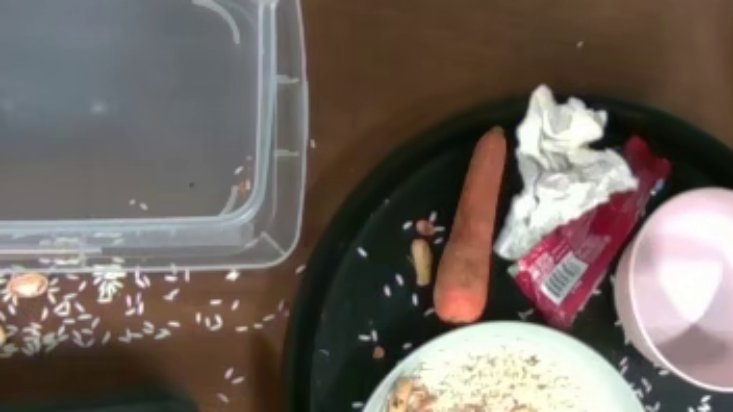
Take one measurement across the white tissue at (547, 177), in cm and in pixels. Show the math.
Physical span ≈ 6.8 cm
Endpoints: (517, 127), (572, 219)
Apparent span = √((572 - 517)² + (219 - 127)²) = 107 px
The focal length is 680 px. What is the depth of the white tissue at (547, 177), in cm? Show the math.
Depth = focal length × physical span / apparent span = 680 × 6.8 / 107 = 43.2 cm
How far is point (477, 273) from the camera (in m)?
0.387
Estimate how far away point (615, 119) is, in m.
0.444
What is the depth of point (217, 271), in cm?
38.5
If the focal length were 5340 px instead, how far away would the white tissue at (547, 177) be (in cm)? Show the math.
Depth = focal length × physical span / apparent span = 5340 × 6.8 / 107 = 339.4 cm
